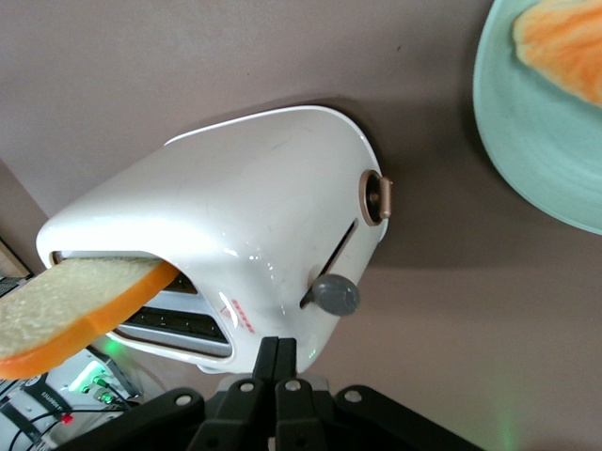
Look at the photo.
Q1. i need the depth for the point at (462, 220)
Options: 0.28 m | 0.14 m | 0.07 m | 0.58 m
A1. 0.28 m

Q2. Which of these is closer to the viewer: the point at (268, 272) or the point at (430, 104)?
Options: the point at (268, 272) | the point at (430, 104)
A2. the point at (268, 272)

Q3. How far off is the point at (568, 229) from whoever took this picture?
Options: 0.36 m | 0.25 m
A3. 0.25 m

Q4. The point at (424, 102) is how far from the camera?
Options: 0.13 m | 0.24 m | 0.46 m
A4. 0.24 m

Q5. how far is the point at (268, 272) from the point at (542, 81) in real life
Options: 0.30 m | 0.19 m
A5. 0.19 m

